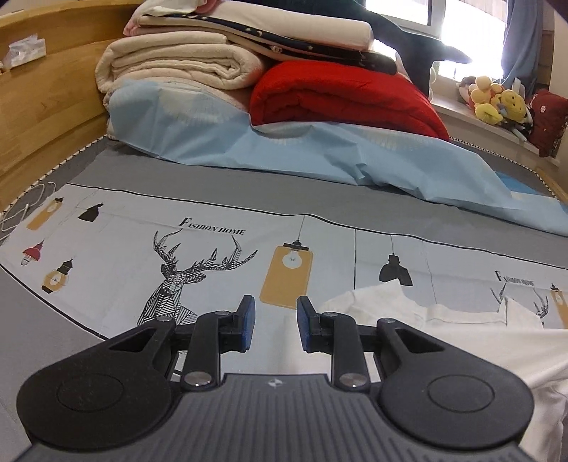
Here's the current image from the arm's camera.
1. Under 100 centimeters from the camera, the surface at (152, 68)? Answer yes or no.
yes
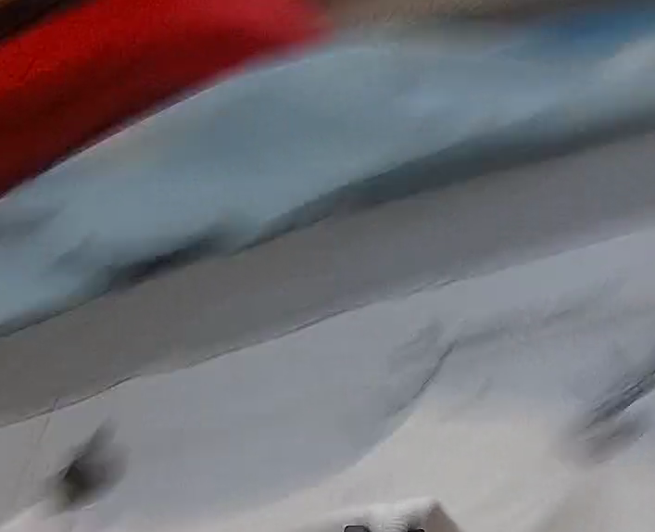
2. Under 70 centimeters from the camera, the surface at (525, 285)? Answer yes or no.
yes
